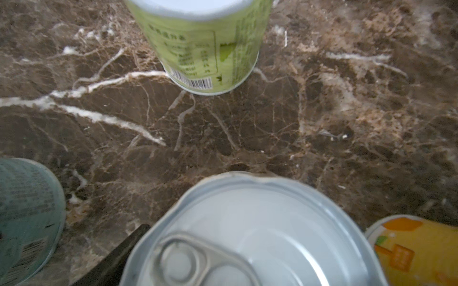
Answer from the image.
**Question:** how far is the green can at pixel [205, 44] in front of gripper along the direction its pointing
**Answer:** 1.8 cm

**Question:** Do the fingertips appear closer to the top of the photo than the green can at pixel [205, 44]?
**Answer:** no

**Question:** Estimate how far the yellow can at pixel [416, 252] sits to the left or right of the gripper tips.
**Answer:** 9.1 cm right

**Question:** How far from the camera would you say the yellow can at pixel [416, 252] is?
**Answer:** 7.7 cm

